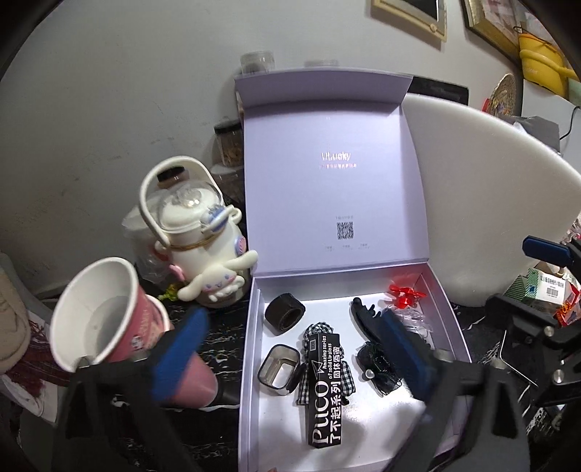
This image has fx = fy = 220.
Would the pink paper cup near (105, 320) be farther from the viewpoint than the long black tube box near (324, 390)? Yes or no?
no

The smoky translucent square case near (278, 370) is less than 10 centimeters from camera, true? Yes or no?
no

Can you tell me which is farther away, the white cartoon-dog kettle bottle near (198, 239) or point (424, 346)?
white cartoon-dog kettle bottle near (198, 239)

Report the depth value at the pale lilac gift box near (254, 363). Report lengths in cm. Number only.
20.4

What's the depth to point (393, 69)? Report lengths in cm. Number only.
34.5

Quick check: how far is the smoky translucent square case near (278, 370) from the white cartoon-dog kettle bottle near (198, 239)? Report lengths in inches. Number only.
6.5

